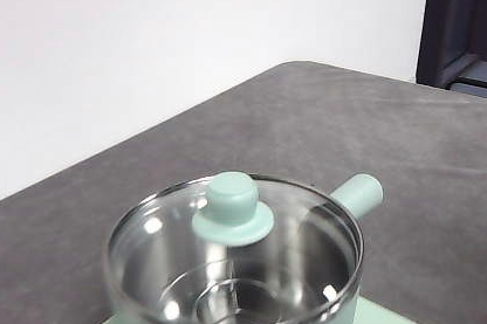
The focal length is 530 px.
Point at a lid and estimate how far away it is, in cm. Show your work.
Position in the image: (240, 236)
Endpoints: (104, 258), (361, 258)
Size in the image = 361 - 104 = 257 px
Physical size ~ 15.5 cm
Distance = focal length * physical size / size in the image = 530 * 15.5 / 257 = 32.0 cm
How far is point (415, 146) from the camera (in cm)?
71.2
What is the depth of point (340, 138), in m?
0.740
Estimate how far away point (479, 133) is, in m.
0.732
